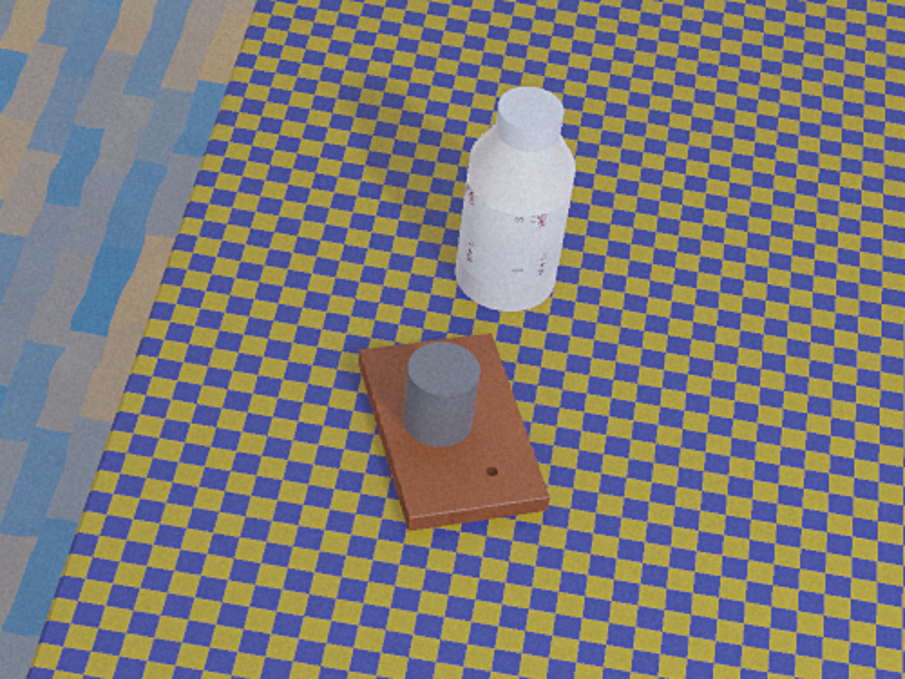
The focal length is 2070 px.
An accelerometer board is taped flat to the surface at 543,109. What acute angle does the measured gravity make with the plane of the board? 90 deg.
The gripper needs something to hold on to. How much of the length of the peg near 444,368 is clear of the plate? 1.4 inches.
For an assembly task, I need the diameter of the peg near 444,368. 1.3 inches.
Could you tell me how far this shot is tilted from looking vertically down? 43 deg.
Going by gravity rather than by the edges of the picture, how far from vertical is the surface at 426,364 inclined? 90 deg.
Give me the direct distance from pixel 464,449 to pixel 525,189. 4.9 inches.
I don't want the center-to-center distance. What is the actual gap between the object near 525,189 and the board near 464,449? 1.0 inches.
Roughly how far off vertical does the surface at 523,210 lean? 0 deg.
